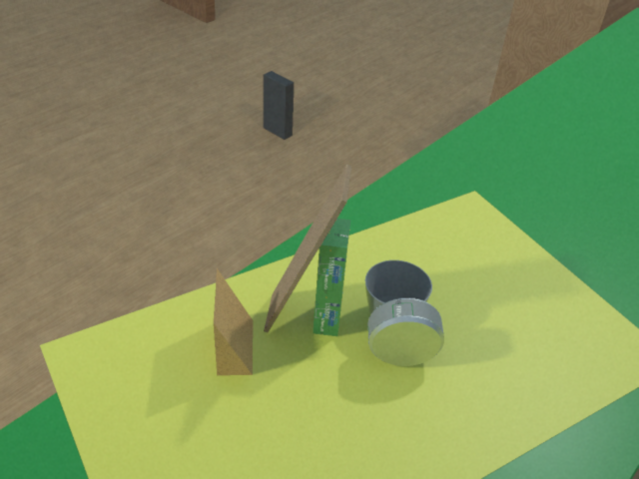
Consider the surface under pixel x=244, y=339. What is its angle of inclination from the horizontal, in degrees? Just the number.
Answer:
66
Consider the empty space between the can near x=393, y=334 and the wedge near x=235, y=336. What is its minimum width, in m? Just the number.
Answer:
0.136
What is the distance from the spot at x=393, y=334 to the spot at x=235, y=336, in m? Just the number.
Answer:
0.177
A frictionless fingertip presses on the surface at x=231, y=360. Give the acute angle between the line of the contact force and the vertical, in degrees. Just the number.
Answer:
90
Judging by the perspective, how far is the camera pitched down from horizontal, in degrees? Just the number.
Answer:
41
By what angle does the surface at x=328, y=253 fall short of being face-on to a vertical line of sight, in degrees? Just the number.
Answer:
90
